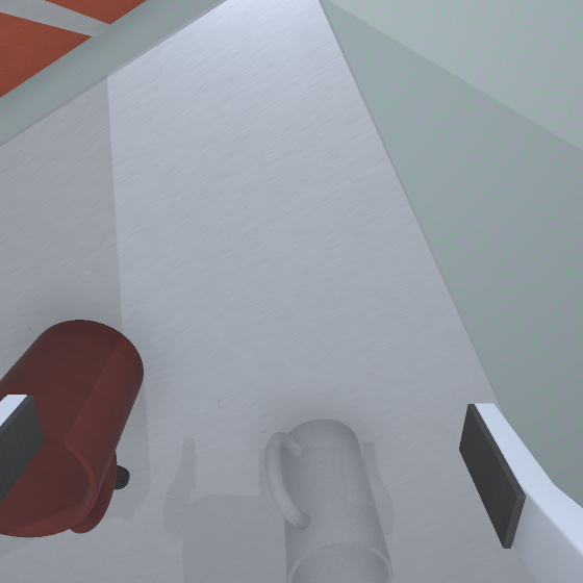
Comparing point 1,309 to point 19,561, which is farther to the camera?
point 19,561

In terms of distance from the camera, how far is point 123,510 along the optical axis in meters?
0.419

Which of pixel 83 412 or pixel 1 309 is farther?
pixel 1 309

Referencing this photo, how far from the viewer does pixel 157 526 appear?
429mm

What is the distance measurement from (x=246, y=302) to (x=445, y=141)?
981 millimetres

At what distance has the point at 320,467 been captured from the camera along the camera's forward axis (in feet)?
1.118

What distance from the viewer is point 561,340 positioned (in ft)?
4.619

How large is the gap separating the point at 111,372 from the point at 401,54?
3.373 feet

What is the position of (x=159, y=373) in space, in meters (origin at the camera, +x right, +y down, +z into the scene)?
(-0.102, 0.063, 0.362)

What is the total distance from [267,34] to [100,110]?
11.0 cm

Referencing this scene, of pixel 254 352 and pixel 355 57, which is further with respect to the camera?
pixel 355 57

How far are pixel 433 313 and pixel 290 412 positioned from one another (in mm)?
139

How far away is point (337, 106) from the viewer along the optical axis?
0.955ft

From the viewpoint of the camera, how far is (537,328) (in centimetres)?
138.5

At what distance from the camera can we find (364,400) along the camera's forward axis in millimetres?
384

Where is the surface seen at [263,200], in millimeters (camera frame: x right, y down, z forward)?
(-18, -61, 312)

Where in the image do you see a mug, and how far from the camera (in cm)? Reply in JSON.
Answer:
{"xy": [326, 506], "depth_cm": 31.0}

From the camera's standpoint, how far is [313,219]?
0.319 meters
